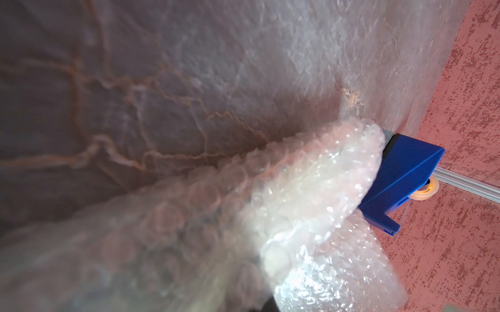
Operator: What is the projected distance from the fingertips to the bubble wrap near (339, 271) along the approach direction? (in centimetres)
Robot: About 2 cm
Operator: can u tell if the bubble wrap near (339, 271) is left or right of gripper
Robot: Right
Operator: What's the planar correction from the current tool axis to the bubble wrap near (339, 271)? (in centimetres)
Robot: Right 7 cm / down 5 cm
